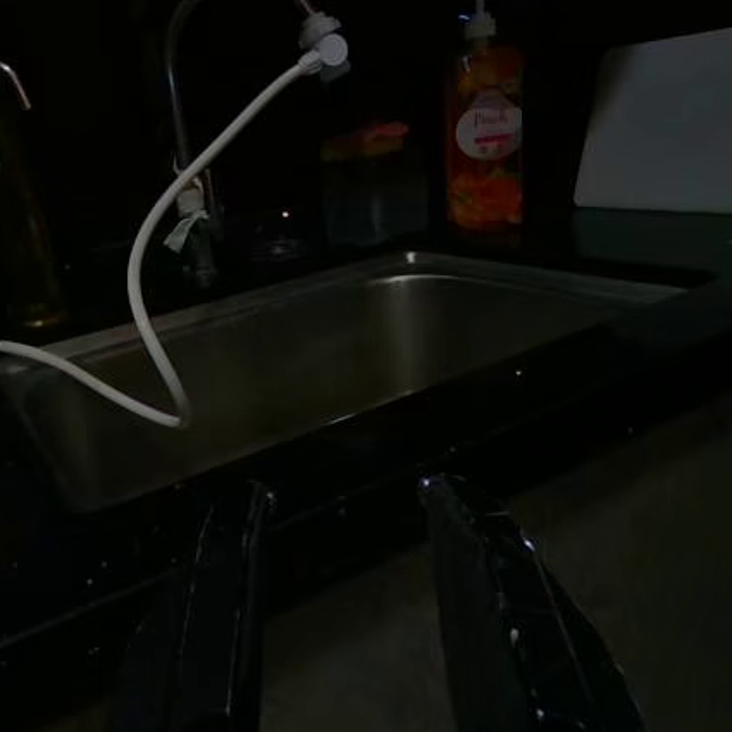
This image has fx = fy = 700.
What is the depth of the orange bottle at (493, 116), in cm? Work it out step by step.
Real size: about 8.4 cm
Endpoints: (446, 116), (521, 116)
Size in the image = 521 - 446 = 75 px
Distance = focal length * real size / size in the image = 700 * 8.4 / 75 = 78.4 cm
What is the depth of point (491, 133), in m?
0.794
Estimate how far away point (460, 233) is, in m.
0.859
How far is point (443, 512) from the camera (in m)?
0.098
